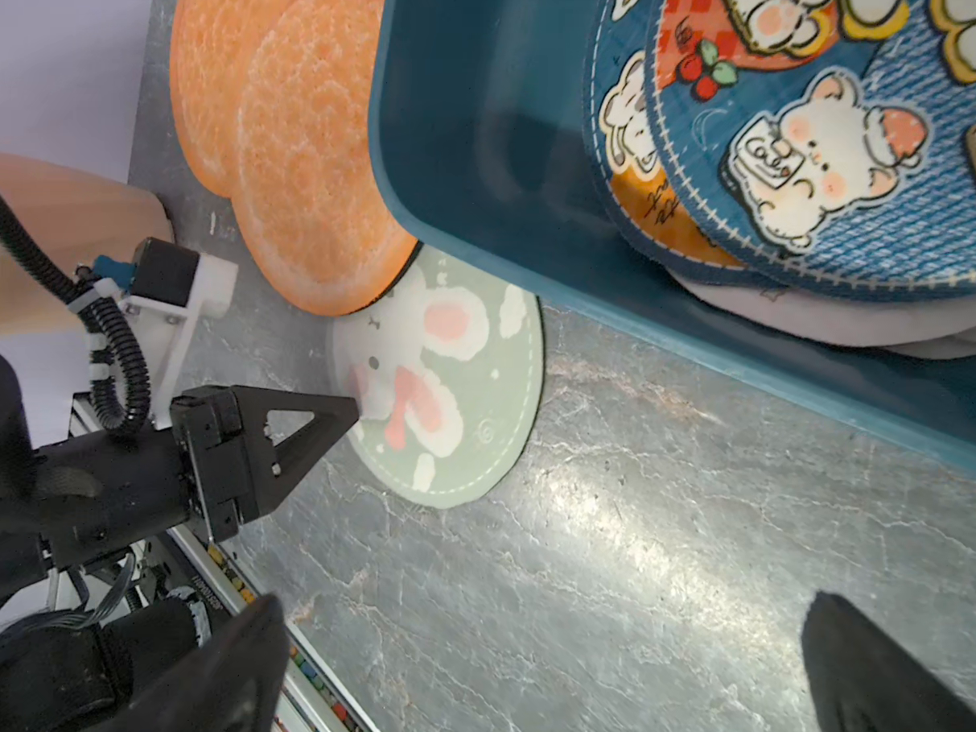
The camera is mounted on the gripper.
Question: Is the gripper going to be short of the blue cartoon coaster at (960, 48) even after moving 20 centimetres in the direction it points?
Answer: no

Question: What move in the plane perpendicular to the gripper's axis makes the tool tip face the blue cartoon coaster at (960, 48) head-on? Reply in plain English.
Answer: Shift 12.9 centimetres right and 8.5 centimetres up.

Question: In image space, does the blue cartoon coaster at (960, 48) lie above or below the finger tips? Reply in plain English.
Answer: In the 2D image, the blue cartoon coaster at (960, 48) is above the finger tips.

